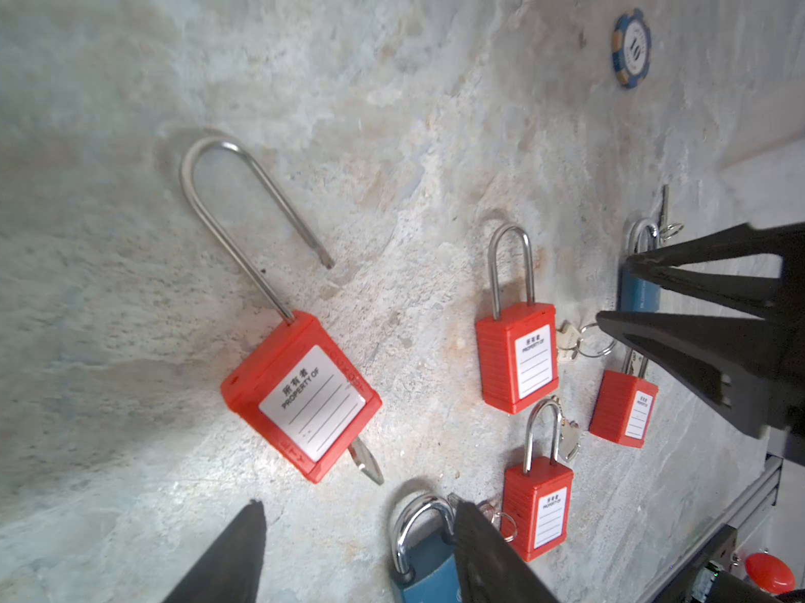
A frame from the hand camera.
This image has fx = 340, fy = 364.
Q1. If the gripper is at the image centre, which way, right or left, must it move in the image to get away from the long steel shackle at (216,228)?
[A] right [B] left
A1. [A] right

Q2. Does nudging the long steel shackle at (216,228) on its left side, as the camera sees it, move it farther or closer, relative to the silver key at (367,465)?
[A] closer [B] farther
A2. [A] closer

